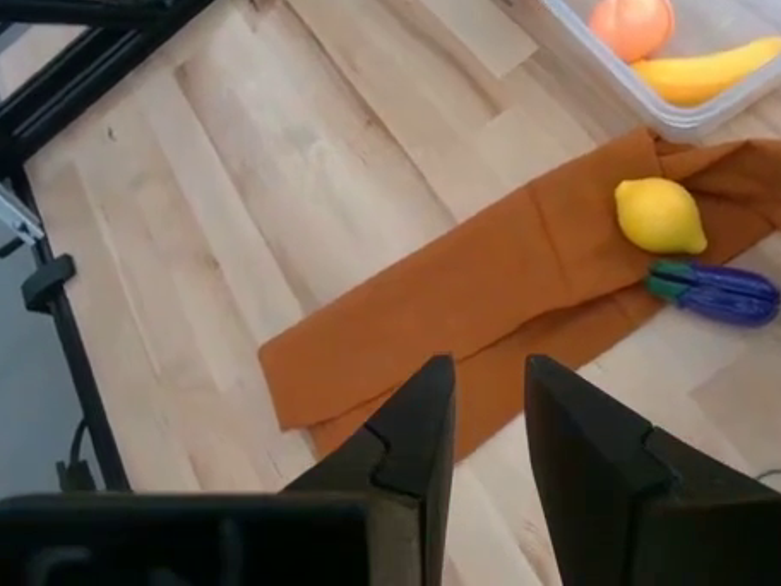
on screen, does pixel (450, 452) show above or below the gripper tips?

below

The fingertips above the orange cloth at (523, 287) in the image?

nope

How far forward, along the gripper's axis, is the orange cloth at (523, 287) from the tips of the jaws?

25.2 centimeters

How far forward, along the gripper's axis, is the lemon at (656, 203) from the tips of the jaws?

23.8 centimeters

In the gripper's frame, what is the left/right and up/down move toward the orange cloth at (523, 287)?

4.2 centimeters right and 7.7 centimeters down

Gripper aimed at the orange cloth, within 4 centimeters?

nope

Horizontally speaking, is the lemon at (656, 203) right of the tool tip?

yep

